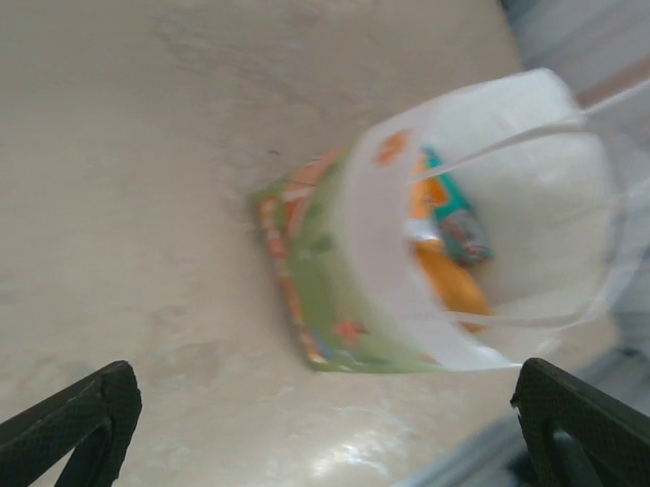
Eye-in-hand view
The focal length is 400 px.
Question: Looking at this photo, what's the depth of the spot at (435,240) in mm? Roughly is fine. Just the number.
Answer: 286

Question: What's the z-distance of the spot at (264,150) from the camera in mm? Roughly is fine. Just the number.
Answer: 461

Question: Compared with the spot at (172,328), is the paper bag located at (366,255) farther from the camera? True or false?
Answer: False.

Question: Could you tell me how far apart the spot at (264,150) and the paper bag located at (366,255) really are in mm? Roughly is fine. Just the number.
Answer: 276

